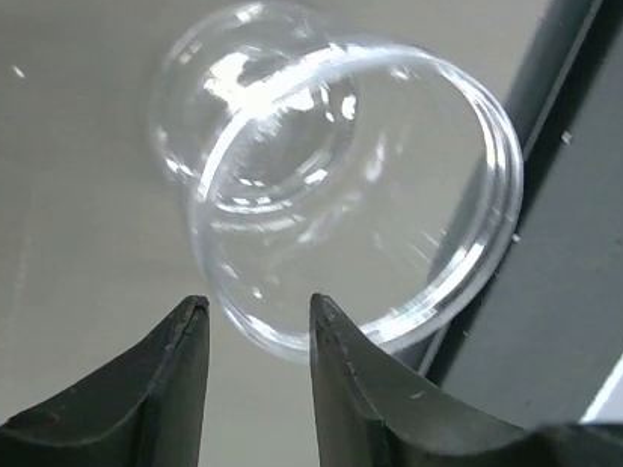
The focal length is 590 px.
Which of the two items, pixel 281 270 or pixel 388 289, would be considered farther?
pixel 388 289

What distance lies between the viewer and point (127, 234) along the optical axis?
228mm

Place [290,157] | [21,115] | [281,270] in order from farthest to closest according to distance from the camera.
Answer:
[281,270] → [290,157] → [21,115]

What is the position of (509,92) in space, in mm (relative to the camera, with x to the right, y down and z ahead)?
(86, -62, 267)

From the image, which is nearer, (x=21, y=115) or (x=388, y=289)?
(x=21, y=115)

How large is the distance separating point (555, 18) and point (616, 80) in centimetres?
4.5

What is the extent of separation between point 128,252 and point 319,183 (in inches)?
3.27

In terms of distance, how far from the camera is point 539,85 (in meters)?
0.273

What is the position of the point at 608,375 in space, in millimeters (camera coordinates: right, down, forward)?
(180, 87, 375)

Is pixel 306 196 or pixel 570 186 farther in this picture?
pixel 570 186

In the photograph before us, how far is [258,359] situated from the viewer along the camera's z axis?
282mm

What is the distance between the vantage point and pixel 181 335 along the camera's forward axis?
111mm

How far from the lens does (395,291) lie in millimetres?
292

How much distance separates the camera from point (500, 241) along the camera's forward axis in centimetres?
29.6

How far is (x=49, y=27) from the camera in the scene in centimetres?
18.5

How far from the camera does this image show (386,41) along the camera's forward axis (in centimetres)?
23.0

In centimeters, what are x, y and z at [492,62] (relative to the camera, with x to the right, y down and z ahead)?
(7.5, -7.2, 25.5)

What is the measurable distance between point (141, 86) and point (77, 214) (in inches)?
2.15

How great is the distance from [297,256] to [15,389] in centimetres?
13.5

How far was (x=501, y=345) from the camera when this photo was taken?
33.2cm

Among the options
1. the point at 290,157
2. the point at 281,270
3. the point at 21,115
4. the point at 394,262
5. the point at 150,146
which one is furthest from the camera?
the point at 394,262

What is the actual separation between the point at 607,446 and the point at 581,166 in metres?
0.285
